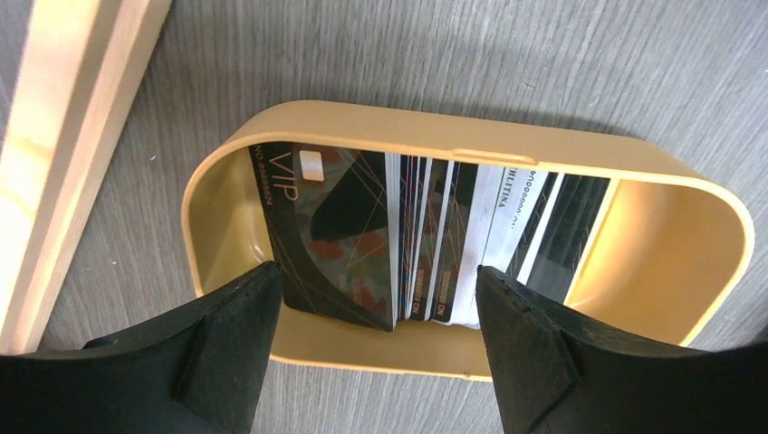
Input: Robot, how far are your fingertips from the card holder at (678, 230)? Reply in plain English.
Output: Around 0.121 m to the card holder at (678, 230).
